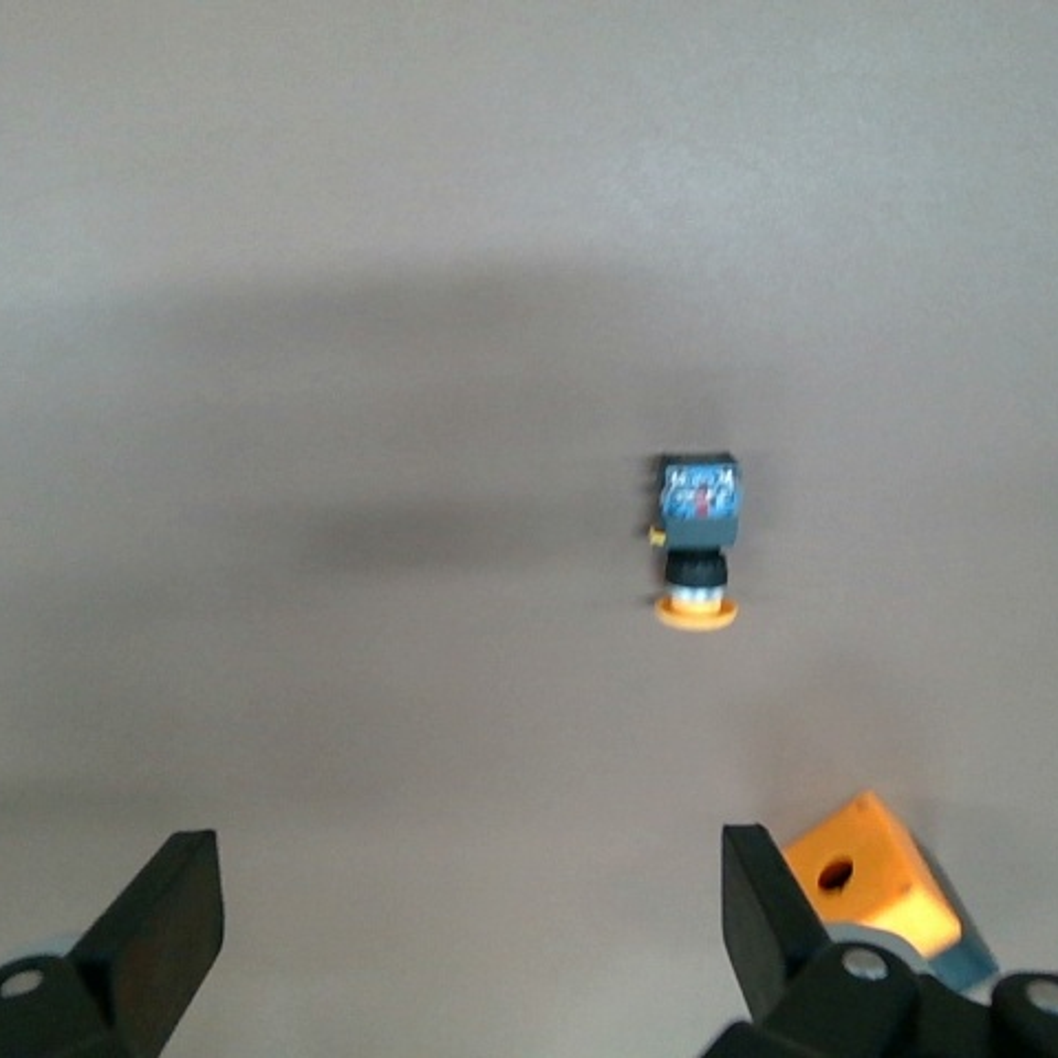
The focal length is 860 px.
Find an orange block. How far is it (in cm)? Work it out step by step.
Position in the image: (862, 871)
Endpoints: (827, 819), (910, 944)
Size in the image = sqrt((910 - 827)^2 + (944 - 819)^2) = 150 px
Physical size ≈ 7.6 cm
Depth = focal length * physical size / size in the image = 860 * 7.6 / 150 = 43.6 cm
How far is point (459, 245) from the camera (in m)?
0.38
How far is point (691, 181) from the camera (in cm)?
36.4
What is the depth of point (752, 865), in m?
0.13
